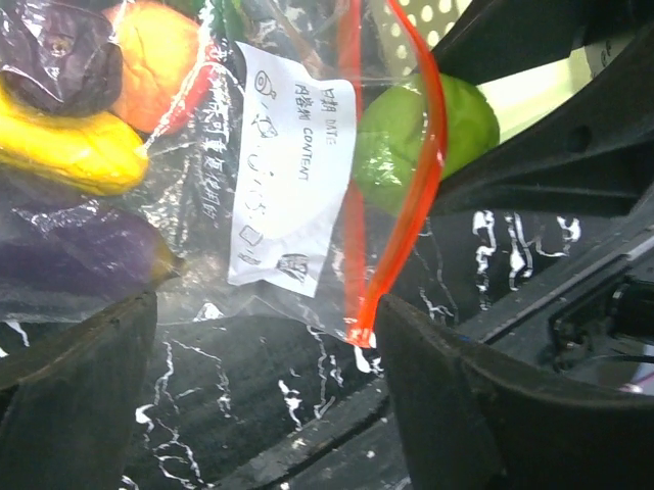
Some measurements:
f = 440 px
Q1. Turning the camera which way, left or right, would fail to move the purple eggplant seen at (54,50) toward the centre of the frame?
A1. Right

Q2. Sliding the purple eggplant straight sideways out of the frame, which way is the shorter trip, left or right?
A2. Left

